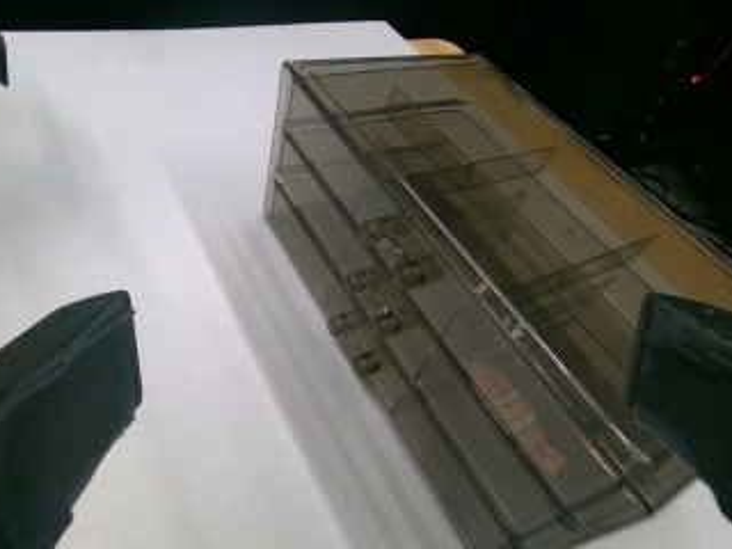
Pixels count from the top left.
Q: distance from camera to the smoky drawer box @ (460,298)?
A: 7.2 in
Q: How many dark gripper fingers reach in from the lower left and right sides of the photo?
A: There are two gripper fingers.
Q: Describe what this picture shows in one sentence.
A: A see-through smoky plastic organizer sits on a white surface between the two dark fingers of a gripper.
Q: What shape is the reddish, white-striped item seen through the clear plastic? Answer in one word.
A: Fish
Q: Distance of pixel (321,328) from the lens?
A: 10.8 in
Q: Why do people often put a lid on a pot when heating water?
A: A lid keeps the heat in so the water boils faster.
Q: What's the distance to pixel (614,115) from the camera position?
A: 58.0 in
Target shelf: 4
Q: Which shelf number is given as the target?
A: The target shelf is number 4.
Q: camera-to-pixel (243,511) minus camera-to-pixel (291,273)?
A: -3.6 in
